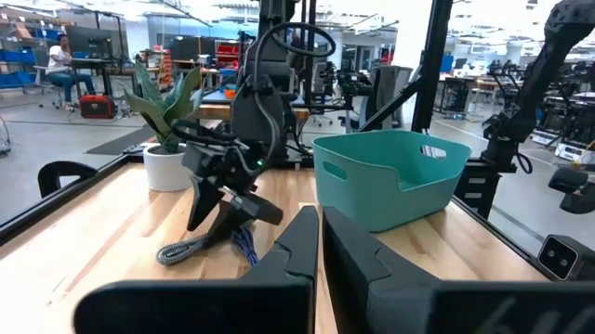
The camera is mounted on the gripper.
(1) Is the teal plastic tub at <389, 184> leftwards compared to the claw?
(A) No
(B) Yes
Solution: (A) No
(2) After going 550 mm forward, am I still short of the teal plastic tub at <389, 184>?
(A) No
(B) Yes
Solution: (A) No
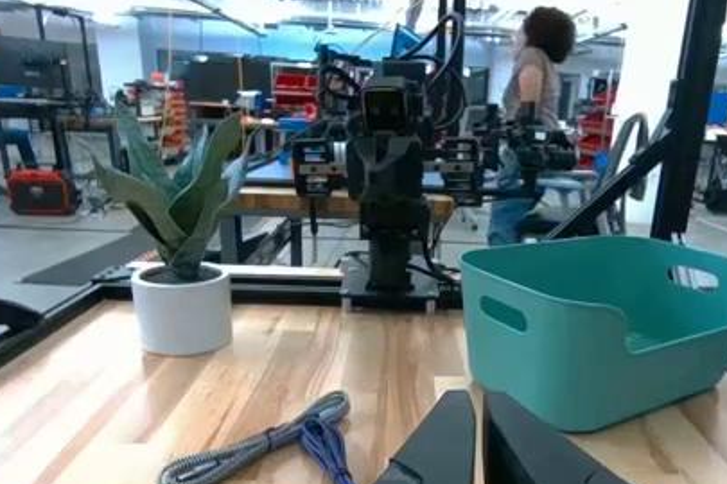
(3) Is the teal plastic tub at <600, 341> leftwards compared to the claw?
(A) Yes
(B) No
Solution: (B) No
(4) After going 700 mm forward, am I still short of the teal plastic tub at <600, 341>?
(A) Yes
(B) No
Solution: (B) No
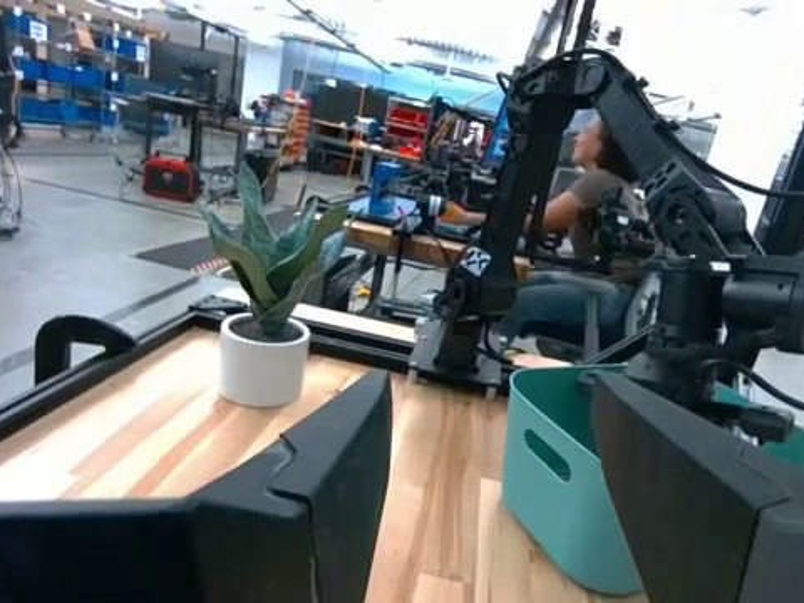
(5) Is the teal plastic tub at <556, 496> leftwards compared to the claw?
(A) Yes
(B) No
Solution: (B) No
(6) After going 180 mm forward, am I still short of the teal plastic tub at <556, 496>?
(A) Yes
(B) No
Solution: (A) Yes
